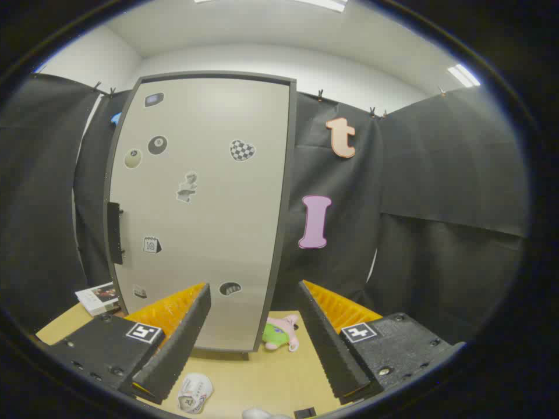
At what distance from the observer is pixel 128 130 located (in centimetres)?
24.1

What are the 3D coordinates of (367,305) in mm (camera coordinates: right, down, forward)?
(456, 519, 752)

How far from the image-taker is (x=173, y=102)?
25.5 centimetres

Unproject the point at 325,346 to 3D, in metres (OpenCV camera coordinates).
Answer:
(0.028, 0.080, 0.072)

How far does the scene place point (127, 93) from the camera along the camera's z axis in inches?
21.46

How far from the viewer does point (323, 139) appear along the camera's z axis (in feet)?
2.305

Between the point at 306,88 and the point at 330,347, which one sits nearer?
the point at 330,347

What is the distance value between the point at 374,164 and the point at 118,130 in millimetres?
899

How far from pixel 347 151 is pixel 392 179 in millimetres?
239

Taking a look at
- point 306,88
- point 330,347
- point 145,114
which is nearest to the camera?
point 330,347

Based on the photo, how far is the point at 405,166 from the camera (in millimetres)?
630

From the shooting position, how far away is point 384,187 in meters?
0.755

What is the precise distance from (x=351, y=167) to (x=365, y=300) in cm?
71.3

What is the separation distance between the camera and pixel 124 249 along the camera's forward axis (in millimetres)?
266

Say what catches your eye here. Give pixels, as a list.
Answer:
- white shoe [194,393]
- chequered heart [243,150]
- book [99,298]
- tan table [272,372]
- cabinet [202,209]
- dark vertical handle [114,233]

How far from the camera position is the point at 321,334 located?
8.2 cm

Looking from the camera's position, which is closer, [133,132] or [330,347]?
[330,347]
